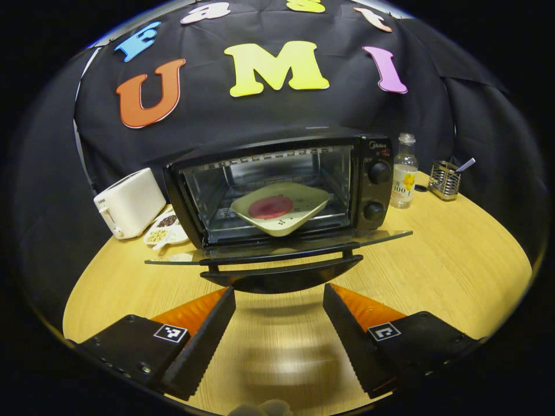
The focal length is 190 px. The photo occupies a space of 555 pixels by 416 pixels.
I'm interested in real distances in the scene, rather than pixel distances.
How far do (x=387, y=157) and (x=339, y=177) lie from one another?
0.094m

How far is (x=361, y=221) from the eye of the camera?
26.5cm

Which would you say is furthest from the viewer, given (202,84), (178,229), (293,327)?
(202,84)

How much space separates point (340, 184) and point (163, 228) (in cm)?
41.3

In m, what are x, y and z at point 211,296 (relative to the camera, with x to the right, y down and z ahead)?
(-0.050, 0.076, 0.118)

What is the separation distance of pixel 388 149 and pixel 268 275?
230mm

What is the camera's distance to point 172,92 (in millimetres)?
435

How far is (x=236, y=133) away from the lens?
53.4cm

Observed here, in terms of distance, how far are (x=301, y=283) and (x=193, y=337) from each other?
97 millimetres

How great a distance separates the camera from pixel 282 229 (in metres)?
0.264

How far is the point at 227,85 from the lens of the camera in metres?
0.465

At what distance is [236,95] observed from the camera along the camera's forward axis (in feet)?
1.587

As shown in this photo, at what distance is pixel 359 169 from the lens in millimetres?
227

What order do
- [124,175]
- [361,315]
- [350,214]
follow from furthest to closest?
[124,175] > [350,214] > [361,315]

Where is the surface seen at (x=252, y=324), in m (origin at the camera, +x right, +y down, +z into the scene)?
(-0.032, 0.161, 0.182)

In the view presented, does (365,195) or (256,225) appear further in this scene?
(256,225)

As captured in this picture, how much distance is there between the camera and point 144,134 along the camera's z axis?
1.562 ft

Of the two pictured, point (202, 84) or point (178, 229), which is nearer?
point (178, 229)

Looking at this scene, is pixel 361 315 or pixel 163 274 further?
pixel 163 274

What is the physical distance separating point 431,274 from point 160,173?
77.6 cm

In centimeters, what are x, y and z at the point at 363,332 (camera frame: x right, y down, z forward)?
(4.4, 7.2, 6.6)

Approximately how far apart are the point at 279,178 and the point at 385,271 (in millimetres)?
349

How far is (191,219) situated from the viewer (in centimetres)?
27.8
